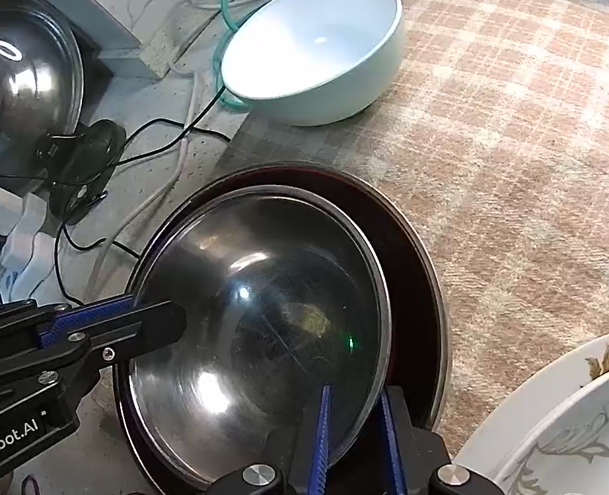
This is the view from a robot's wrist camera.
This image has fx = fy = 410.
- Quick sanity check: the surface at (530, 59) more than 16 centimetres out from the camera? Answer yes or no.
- yes
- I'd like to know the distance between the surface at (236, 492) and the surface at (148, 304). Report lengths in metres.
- 0.100 metres
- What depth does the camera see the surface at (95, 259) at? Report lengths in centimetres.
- 36.9 centimetres
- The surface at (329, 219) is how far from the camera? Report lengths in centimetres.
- 14.3 centimetres
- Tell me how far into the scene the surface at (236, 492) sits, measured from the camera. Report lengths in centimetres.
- 7.0 centimetres
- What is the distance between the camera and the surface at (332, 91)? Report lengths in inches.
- 7.5 inches
